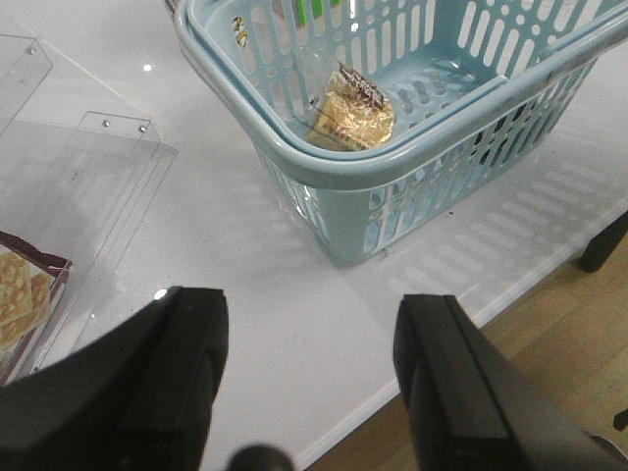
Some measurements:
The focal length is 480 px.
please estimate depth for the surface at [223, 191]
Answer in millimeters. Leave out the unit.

492

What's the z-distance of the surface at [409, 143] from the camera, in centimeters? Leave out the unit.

26.8

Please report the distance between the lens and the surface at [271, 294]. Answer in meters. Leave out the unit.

0.429

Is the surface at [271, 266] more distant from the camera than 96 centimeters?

No

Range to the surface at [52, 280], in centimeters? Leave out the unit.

42.4

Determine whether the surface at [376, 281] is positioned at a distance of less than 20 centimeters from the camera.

No

